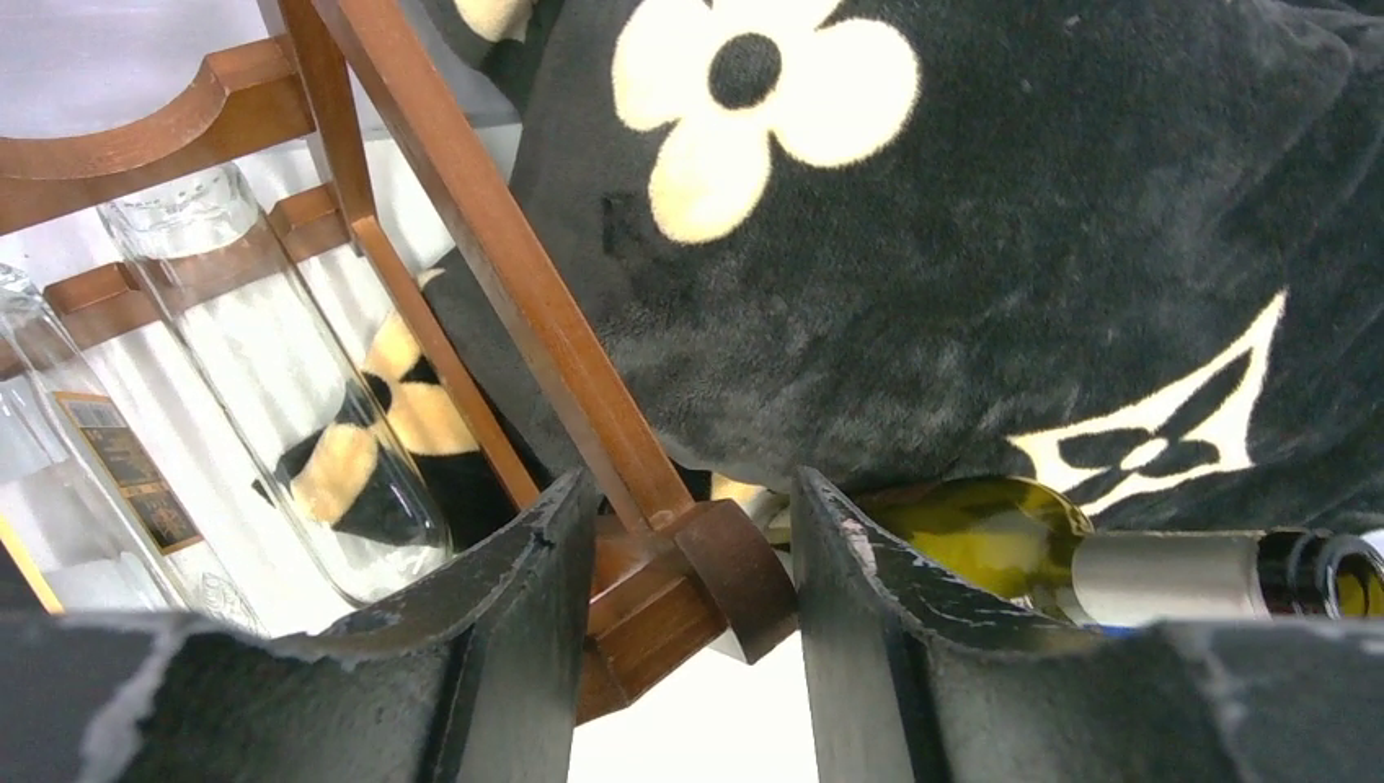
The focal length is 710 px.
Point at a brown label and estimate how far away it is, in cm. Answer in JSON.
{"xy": [146, 493], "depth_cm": 30.3}
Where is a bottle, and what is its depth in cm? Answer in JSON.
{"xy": [1001, 530], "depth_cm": 24.6}
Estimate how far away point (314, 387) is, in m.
0.34
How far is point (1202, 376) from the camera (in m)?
0.29
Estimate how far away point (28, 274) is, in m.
0.30
